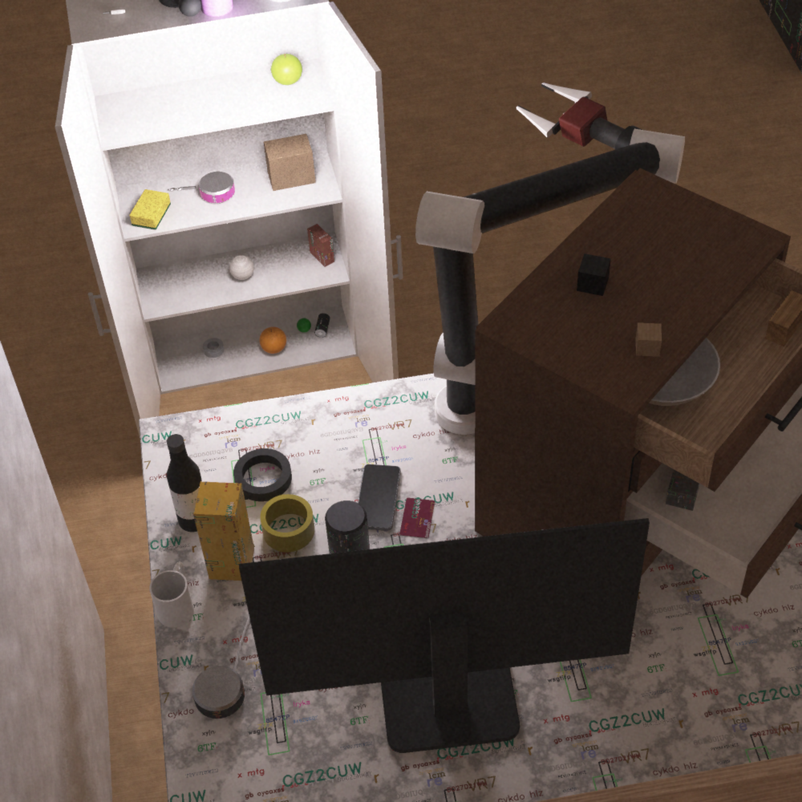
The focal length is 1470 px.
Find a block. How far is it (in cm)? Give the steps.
Position in the image: (648, 339)
Edge pixels: (648, 355), (649, 323)
Size in the image = sqrt((649 - 648)^2 + (355 - 323)^2) = 32 px
Real size ≈ 4.8 cm
Depth = focal length * real size / size in the image = 1470 * 4.8 / 32 = 220.5 cm
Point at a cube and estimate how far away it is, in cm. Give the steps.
Position in the image: (593, 274)
Edge pixels: (589, 293), (597, 256)
Size in the image = sqrt((597 - 589)^2 + (293 - 256)^2) = 38 px
Real size ≈ 5.9 cm
Depth = focal length * real size / size in the image = 1470 * 5.9 / 38 = 228.2 cm
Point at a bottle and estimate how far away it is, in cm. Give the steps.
Position in the image: (183, 482)
Edge pixels: (168, 486), (201, 479)
Size in the image = sqrt((201 - 168)^2 + (486 - 479)^2) = 34 px
Real size ≈ 5.9 cm
Depth = focal length * real size / size in the image = 1470 * 5.9 / 34 = 255.1 cm
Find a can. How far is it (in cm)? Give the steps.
Position in the image: (218, 692)
Edge pixels: (212, 668), (224, 717)
Size in the image = sqrt((224 - 212)^2 + (717 - 668)^2) = 50 px
Real size ≈ 8.7 cm
Depth = focal length * real size / size in the image = 1470 * 8.7 / 50 = 255.8 cm
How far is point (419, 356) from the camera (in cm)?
395.6
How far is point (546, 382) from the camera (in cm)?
224.2
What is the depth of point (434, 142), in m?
4.534
